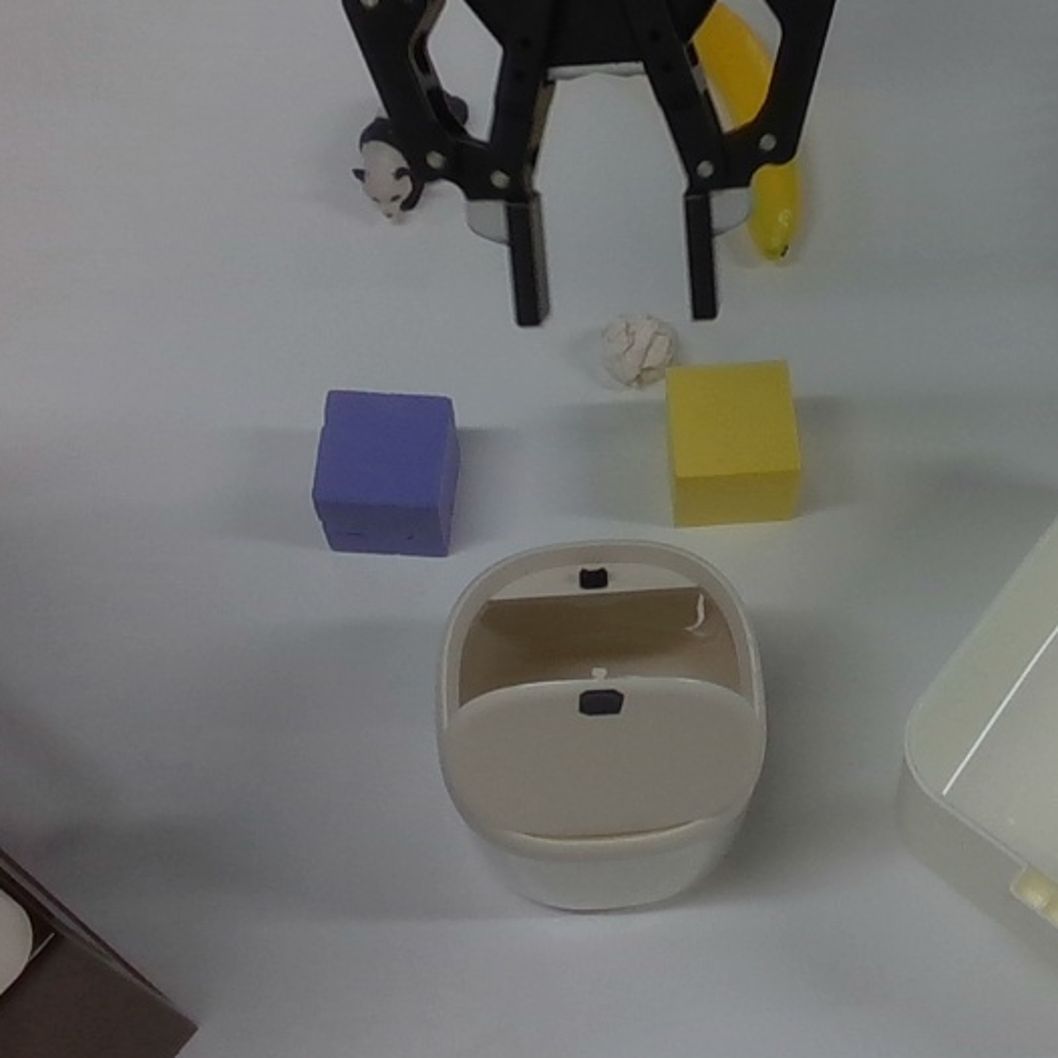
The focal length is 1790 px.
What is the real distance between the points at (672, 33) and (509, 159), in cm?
5.8
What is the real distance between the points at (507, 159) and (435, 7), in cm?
4.7
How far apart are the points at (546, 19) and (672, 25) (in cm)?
3.4
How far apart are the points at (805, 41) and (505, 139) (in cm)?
8.7
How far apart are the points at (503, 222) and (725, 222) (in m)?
0.063
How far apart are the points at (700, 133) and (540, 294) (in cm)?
7.0
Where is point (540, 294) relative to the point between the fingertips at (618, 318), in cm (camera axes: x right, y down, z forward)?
-2.3, -0.7, 0.0
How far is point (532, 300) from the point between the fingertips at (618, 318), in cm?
2.6
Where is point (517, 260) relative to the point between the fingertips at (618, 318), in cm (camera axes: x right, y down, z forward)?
-2.8, -1.6, -1.3
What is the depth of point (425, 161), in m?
0.502
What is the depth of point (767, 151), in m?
0.492
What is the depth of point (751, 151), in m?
0.499
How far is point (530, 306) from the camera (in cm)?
51.4
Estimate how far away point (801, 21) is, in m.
0.482
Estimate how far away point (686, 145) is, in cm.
49.5
